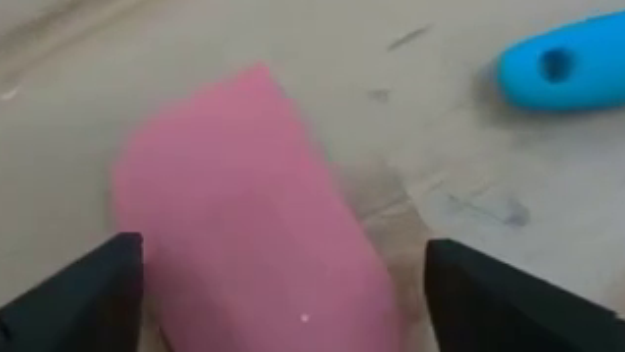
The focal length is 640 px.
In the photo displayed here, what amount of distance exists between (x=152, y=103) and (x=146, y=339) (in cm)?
4.9

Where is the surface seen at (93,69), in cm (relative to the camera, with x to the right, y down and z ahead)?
(-4.7, -2.3, 13.2)

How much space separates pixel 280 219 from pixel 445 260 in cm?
3.4

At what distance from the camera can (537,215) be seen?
14.3 centimetres

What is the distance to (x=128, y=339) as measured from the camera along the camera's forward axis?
95 mm

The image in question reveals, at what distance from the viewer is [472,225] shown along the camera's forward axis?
0.140 m

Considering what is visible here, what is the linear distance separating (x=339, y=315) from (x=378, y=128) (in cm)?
4.2

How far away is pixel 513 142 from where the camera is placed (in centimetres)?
14.5

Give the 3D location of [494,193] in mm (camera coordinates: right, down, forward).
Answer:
(38, 4, 142)

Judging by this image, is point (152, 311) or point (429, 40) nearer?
point (152, 311)

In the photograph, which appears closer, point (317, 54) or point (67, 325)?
point (67, 325)

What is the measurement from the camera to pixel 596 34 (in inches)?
5.26

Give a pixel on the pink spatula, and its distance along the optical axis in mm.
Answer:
(270,292), 120 mm

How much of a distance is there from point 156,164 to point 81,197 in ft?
0.060

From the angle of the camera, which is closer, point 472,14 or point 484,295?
point 484,295

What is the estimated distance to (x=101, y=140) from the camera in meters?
0.129

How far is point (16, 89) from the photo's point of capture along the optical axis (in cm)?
12.7

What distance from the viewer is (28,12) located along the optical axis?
0.131 meters
